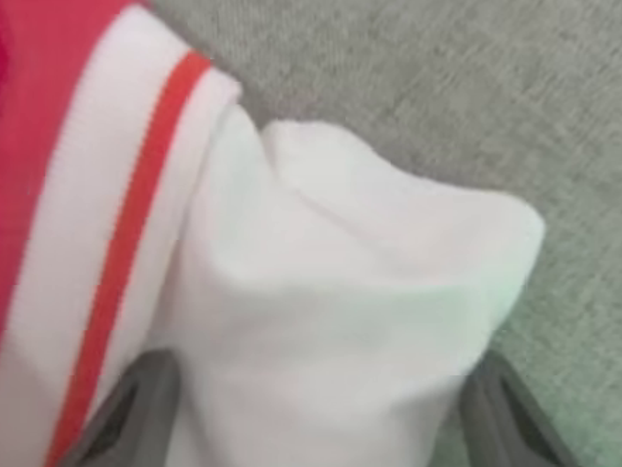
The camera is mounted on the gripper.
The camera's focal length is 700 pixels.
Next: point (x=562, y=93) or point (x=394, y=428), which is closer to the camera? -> Point (x=394, y=428).
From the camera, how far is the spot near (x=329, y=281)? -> 0.094 m.
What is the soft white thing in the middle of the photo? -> A piece of white fabric
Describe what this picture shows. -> A blurry close-up shows white fabric beside a red and white striped band, on a grey textured surface, with dark gripper tips at the bottom edge.
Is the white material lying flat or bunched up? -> It is bunched up, with soft folds.
